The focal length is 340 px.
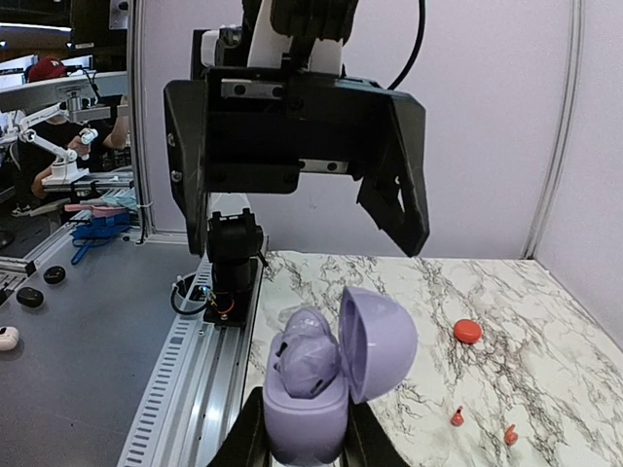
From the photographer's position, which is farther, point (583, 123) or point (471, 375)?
point (583, 123)

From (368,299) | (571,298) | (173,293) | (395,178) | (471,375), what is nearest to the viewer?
(368,299)

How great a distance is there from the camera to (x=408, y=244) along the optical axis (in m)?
0.136

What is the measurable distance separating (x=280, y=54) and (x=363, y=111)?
5.4cm

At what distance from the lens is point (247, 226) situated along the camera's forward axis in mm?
507

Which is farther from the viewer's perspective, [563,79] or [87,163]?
[87,163]

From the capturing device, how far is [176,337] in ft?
1.530

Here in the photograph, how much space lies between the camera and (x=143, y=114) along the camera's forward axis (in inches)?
25.57

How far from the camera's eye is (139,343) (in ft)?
1.450

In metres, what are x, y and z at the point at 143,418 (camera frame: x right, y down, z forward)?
(-0.191, 0.225, 0.328)

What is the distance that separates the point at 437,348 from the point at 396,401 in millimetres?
132

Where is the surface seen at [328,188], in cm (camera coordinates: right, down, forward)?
(5.7, -9.7, 74.6)

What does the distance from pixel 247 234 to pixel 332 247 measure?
1.113 ft

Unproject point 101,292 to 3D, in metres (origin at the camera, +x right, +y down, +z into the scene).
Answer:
(-0.372, 0.113, 0.538)

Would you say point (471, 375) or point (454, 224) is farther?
point (454, 224)

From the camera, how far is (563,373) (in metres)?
0.399

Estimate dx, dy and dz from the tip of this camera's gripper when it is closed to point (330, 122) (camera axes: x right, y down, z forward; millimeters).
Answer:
(13, -108, 74)

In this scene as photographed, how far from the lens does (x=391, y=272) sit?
675 millimetres

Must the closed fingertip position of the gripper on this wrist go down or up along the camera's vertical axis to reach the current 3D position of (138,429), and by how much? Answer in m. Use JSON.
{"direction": "down", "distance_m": 0.181}

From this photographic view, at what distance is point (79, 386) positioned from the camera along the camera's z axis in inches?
13.73

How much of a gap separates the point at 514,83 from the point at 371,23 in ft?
1.228

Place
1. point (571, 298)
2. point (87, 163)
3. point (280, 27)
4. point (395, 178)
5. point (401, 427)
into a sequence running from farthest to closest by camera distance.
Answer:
point (87, 163), point (571, 298), point (401, 427), point (395, 178), point (280, 27)

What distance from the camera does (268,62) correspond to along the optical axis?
0.164 metres

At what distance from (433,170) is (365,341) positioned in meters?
0.735

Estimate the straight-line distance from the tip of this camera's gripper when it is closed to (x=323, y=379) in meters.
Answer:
0.029

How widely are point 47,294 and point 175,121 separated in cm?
60.5

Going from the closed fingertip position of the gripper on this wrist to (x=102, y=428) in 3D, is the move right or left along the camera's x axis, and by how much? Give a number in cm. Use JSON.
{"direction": "left", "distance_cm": 24.0}
